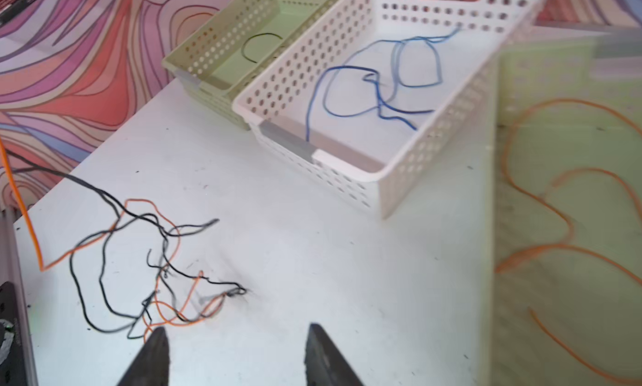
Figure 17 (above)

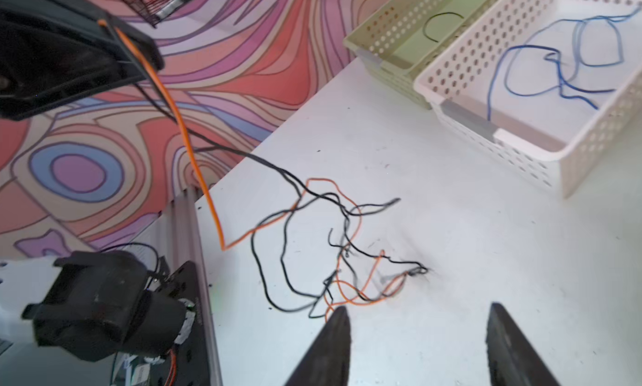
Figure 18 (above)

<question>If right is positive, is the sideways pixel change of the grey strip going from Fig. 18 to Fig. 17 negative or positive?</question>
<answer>negative</answer>
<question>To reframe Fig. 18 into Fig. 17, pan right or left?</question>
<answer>right</answer>
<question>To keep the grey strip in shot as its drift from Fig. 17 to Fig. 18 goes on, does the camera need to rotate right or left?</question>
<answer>right</answer>
